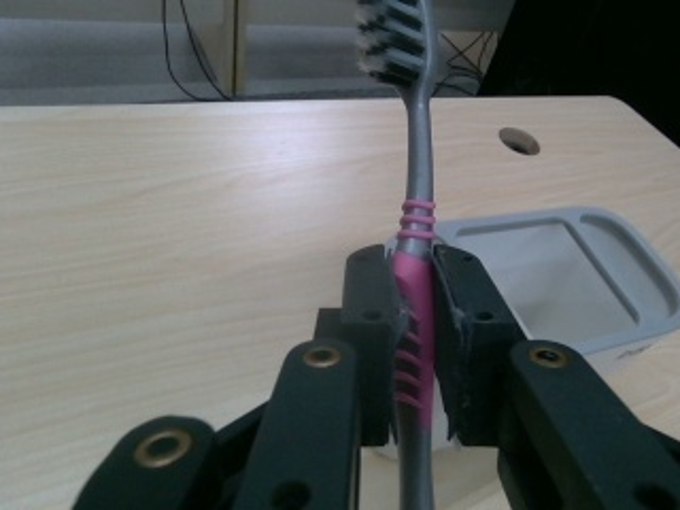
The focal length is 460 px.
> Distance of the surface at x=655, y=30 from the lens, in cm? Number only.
105.1
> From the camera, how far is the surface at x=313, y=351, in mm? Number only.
74
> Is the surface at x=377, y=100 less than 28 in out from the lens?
yes
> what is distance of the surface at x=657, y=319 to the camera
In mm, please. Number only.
202
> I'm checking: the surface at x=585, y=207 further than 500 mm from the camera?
no
